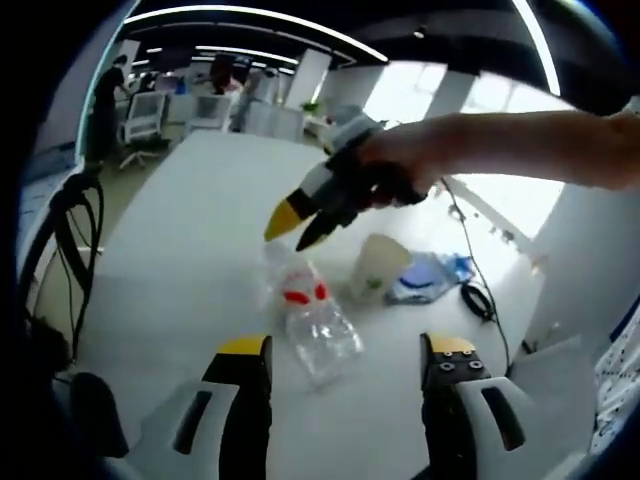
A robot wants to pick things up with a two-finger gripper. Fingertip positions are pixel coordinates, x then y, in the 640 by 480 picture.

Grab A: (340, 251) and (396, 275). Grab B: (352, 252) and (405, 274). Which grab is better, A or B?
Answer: B

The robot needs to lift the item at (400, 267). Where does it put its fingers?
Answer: [[352, 248], [407, 284]]

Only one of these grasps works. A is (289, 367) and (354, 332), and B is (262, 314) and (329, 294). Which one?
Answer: B

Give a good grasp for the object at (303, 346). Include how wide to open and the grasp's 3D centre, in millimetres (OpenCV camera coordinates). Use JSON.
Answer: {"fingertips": [[262, 315], [329, 290]], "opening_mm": 89, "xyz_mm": [-44, 60, 221]}

